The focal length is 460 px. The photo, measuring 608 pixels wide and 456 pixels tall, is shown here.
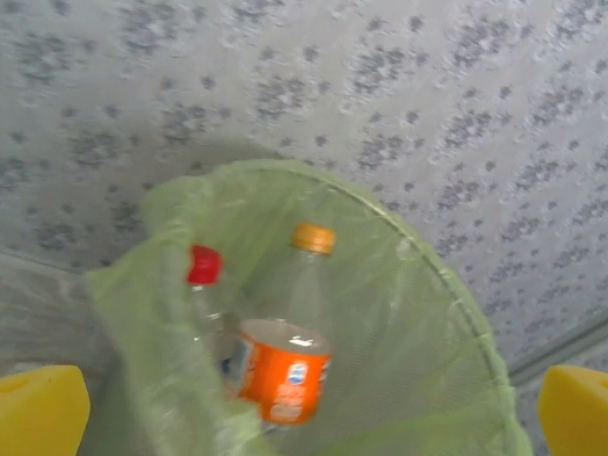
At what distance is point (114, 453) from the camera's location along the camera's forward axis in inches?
12.47

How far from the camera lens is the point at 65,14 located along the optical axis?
0.324 meters

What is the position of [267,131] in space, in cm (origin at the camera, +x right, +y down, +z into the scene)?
(-3.3, -8.8, 41.4)

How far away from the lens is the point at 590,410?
0.254ft

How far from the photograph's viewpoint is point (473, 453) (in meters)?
0.296

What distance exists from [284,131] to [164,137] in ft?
0.356

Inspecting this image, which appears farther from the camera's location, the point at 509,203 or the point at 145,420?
the point at 509,203

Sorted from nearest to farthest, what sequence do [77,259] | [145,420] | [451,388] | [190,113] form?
[145,420]
[451,388]
[190,113]
[77,259]

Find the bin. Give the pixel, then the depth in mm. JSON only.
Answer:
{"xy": [426, 382], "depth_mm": 369}

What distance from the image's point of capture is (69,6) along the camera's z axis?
320 millimetres

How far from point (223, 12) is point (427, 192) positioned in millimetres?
277

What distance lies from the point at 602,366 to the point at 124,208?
760 mm

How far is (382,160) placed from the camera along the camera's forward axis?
0.453m

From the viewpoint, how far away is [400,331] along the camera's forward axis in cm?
39.8

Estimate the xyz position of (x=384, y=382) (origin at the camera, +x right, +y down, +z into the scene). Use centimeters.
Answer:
(7.0, 13.5, 39.9)

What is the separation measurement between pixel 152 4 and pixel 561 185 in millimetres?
453

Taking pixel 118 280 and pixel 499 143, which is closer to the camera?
pixel 118 280

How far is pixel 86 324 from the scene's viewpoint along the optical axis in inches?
18.62
